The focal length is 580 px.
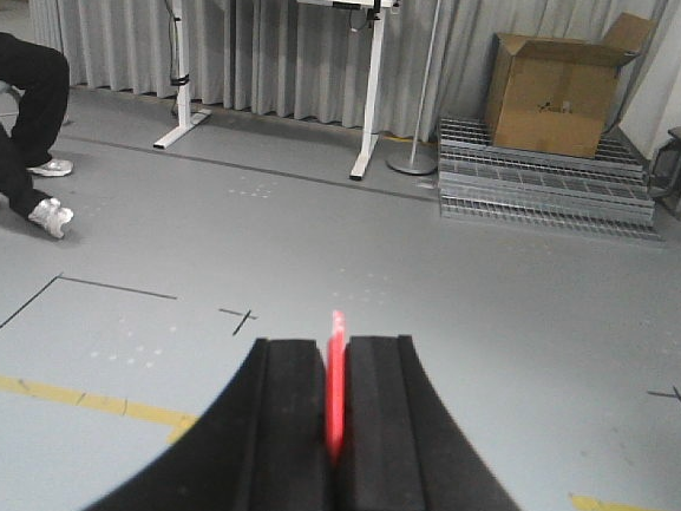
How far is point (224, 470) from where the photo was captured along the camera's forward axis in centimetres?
8.4

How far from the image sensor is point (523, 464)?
1.419m

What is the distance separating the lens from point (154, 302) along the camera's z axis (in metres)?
1.805

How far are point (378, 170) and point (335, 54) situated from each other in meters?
0.772

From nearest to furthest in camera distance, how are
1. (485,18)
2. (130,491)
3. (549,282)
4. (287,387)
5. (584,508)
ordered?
(130,491) < (287,387) < (584,508) < (549,282) < (485,18)

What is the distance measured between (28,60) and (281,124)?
1435 mm

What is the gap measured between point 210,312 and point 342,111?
193.1 cm

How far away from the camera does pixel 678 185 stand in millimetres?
2797

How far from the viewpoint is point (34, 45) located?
2307 mm

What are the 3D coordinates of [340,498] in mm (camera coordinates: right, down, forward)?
(0, 35, 87)

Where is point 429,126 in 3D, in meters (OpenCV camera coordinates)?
(0.507, -0.738, 3.311)

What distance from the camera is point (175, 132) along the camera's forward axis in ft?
9.988

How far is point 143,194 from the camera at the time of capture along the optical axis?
2.444 metres

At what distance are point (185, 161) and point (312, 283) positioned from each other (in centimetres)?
117.8

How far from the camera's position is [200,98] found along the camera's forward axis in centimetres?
350.3

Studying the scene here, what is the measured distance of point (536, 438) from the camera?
1.496 meters

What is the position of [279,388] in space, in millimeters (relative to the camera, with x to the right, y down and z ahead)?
(-11, 24, 106)

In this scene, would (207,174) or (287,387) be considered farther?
(207,174)

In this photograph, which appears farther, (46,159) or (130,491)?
(46,159)

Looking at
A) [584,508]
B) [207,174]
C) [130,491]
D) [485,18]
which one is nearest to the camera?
[130,491]

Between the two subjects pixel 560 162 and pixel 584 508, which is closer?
pixel 584 508

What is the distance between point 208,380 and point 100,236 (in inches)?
34.21

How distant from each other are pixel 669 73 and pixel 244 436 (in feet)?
11.446
